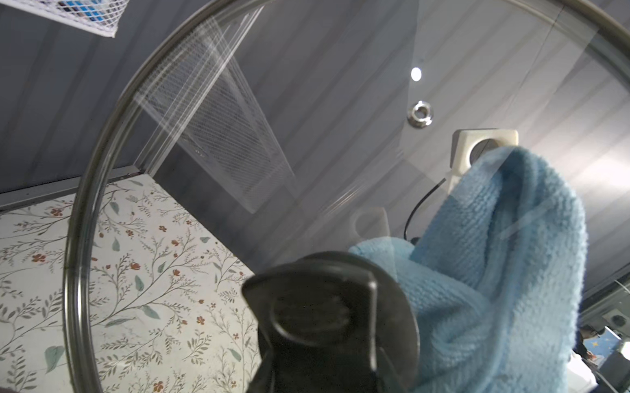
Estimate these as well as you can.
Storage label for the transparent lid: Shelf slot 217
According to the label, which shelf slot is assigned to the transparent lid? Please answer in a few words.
Shelf slot 217

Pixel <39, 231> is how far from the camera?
43.2 centimetres

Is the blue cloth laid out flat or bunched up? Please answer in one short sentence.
The blue cloth is bunched up.

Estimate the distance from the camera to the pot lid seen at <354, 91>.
60.8 centimetres

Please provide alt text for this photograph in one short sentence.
A clear round lid with a metal rim and a dark knob is seen up close, with a floral-patterned surface behind it.

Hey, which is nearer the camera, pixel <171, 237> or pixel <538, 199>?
pixel <538, 199>

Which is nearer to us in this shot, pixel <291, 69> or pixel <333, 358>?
pixel <333, 358>

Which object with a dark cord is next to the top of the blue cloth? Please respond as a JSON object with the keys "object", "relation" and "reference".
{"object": "white electrical fitting", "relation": "next to", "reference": "blue cloth"}

